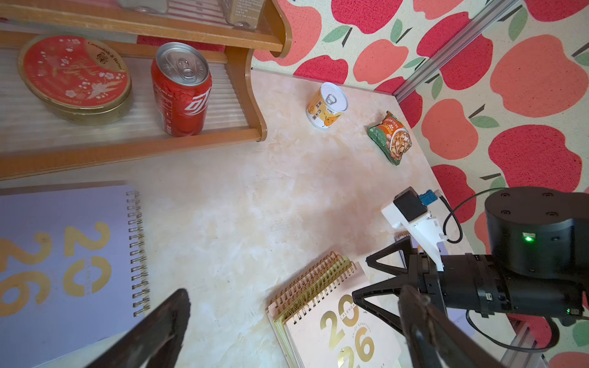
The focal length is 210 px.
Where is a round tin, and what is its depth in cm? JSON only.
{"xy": [72, 70], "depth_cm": 24.3}
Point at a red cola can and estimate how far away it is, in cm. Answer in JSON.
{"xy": [181, 73], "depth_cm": 22.8}
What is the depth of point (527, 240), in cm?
16.7
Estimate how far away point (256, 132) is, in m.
0.36
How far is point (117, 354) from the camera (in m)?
0.06
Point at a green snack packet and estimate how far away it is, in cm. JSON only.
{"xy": [389, 134], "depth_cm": 55.2}
